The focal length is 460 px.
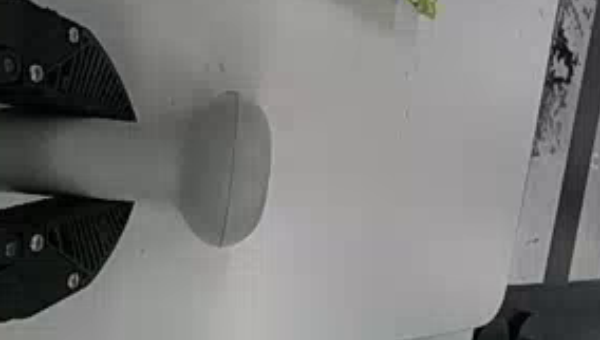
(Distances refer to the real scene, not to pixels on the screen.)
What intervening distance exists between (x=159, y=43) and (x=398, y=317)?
283 mm

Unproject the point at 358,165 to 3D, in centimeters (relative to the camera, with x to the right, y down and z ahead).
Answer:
(4.0, -0.3, 32.4)

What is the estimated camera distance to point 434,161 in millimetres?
381

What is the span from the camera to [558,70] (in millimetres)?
2247

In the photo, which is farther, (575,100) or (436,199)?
(575,100)

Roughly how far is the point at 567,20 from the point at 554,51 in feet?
0.62

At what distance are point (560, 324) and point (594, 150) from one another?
1008mm

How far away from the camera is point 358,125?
31.9cm

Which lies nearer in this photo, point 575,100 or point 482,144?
point 482,144

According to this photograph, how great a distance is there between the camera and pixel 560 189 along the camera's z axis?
2457mm

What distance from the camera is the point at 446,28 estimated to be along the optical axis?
369 millimetres

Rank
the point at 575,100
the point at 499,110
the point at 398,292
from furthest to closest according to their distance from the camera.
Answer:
the point at 575,100 > the point at 499,110 > the point at 398,292

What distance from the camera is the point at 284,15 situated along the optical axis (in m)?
0.27

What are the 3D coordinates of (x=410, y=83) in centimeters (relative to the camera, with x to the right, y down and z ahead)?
(8.3, -6.6, 34.9)

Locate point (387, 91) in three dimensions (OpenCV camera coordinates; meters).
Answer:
(0.063, -0.057, 0.333)

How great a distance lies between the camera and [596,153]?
2.71 meters

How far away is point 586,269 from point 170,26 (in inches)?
127.91

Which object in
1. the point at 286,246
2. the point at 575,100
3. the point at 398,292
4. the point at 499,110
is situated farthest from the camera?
the point at 575,100

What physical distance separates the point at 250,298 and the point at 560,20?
95.37 inches

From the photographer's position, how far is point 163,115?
0.23 m

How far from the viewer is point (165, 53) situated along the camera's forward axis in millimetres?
224

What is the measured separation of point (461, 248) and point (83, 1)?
0.36m

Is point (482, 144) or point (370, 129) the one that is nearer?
point (370, 129)
